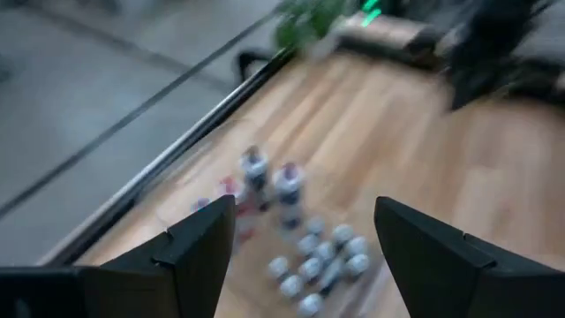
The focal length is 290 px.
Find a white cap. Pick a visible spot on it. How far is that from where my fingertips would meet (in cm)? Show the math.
Where the fingertips would meet: pixel (311, 211), depth ≈ 11.0 cm
White cap: pixel (311, 304), depth ≈ 32.4 cm
Forward = object depth − fingertip depth = 32.4 − 11.0 = 21.4 cm
Right of the fingertips ≈ 2.0 cm
Down from the fingertips ≈ 14.4 cm
Straight-line distance = √(forward² + right² + down²) = √(21.4² + 2.0² + 14.4²) = 25.9 cm
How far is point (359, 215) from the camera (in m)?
0.399
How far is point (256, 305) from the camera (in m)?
0.333
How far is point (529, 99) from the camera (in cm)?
52.5
